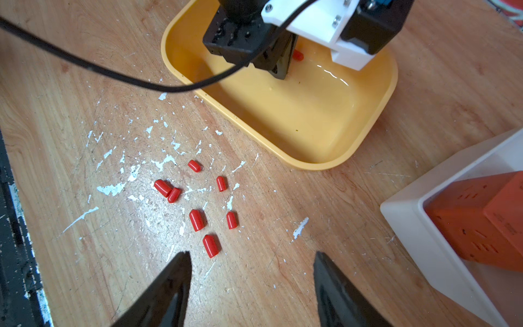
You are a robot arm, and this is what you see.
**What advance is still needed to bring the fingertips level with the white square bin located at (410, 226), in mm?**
68

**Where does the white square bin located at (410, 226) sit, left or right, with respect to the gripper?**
right

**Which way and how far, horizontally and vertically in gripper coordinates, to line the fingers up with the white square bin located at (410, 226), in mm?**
146 right; 43 down

